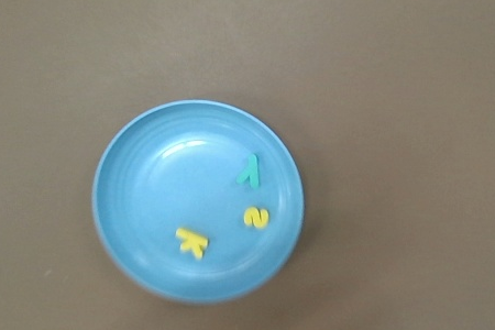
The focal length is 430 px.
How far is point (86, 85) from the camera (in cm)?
39.6
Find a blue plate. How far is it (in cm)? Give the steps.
Location: (191, 176)
Opposite edges: (92, 201), (303, 201)
Apparent span = 303 - 92 = 211 px
Real span ≈ 19.9 cm
Distance from the camera = focal length · real span / apparent span = 430 · 19.9 / 211 = 40.6 cm
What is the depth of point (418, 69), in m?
0.429
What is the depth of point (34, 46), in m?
0.384
